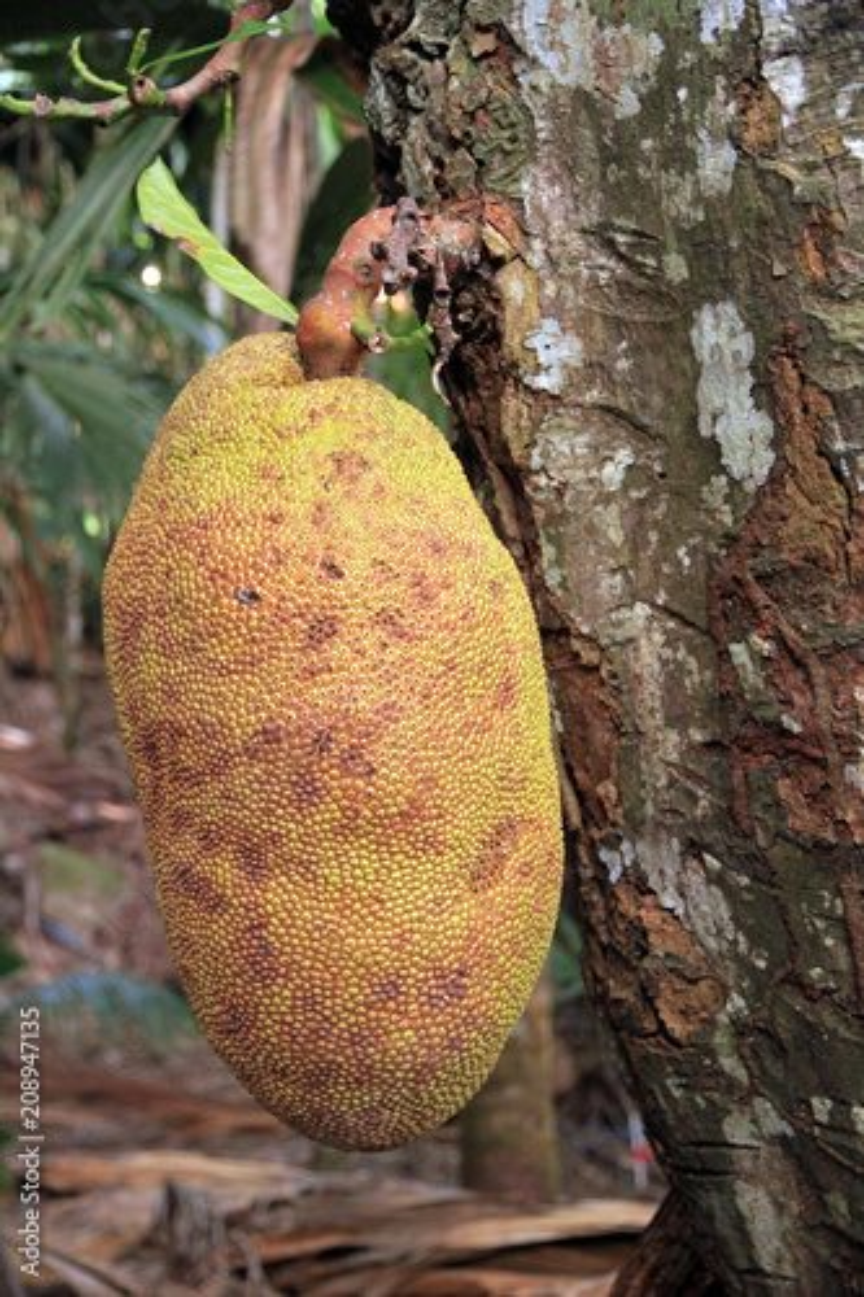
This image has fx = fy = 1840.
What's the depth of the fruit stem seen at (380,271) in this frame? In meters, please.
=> Around 1.028 meters.
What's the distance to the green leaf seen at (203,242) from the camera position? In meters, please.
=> Around 1.056 meters.
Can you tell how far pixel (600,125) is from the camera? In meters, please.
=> Around 1.026 meters.
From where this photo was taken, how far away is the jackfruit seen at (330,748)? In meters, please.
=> Around 0.932 meters.
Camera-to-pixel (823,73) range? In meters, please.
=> Around 0.975 meters.
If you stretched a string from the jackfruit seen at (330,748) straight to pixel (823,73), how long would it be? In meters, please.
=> Around 0.441 meters.
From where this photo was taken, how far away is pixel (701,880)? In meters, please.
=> Around 1.012 meters.
